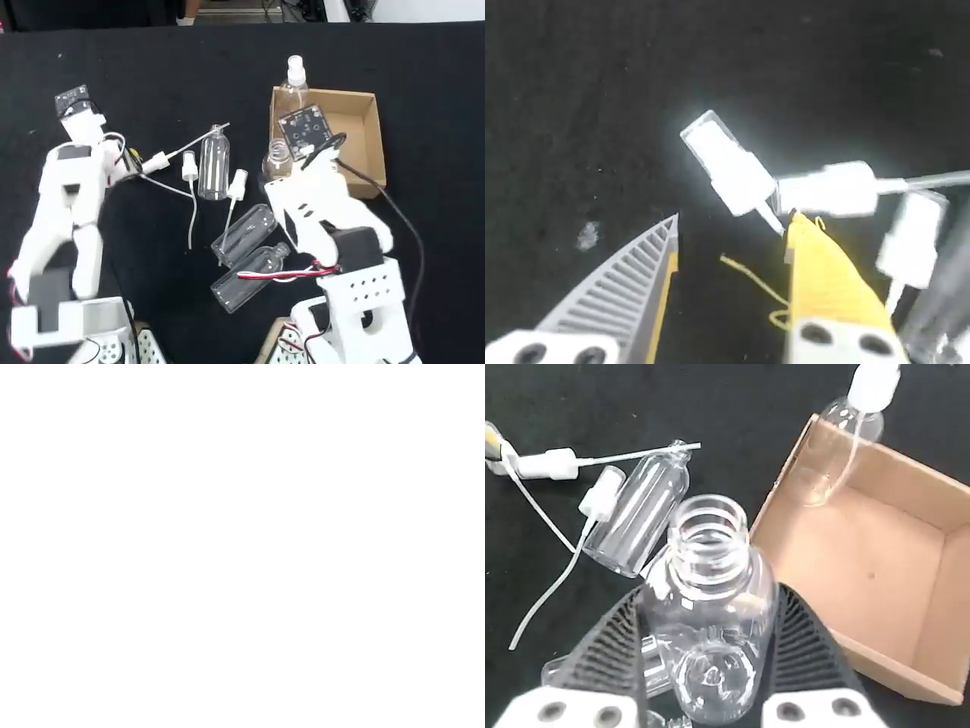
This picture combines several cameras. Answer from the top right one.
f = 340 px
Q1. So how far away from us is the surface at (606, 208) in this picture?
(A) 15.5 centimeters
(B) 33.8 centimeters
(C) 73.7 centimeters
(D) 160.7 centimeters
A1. (A) 15.5 centimeters

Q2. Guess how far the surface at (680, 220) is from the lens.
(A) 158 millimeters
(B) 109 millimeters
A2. (A) 158 millimeters

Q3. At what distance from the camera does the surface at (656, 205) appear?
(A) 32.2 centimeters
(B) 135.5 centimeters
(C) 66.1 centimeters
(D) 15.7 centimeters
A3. (D) 15.7 centimeters

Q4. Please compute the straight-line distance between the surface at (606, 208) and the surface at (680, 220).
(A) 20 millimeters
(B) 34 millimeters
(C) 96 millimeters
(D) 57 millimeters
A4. (B) 34 millimeters

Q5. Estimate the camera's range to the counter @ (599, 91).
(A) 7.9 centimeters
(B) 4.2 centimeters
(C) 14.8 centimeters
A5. (C) 14.8 centimeters

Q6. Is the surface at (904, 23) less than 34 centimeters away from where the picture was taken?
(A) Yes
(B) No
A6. (A) Yes

